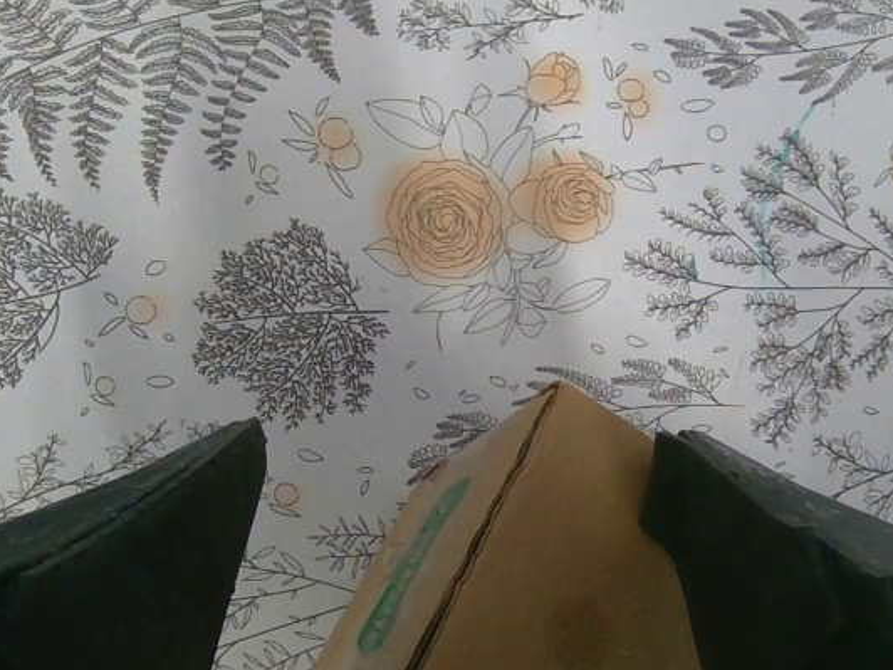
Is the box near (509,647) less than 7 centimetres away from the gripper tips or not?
Yes

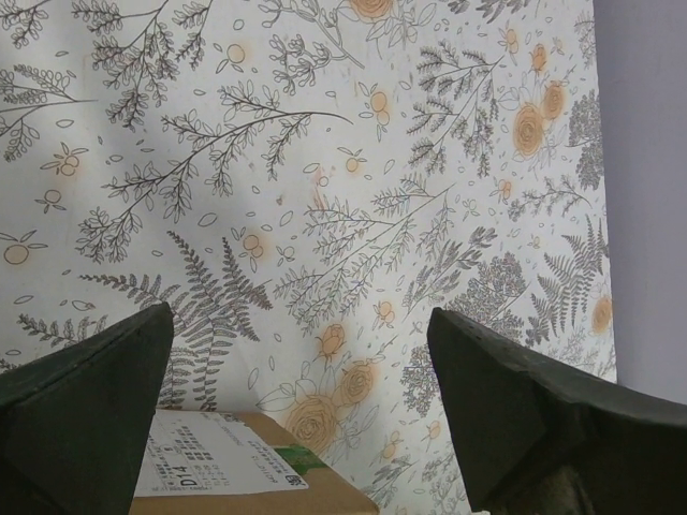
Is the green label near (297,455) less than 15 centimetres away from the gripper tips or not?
Yes

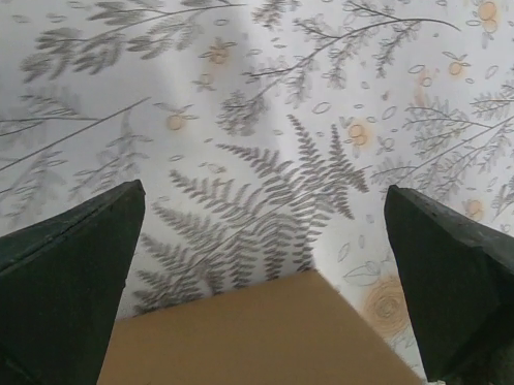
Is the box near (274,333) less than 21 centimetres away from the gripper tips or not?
Yes

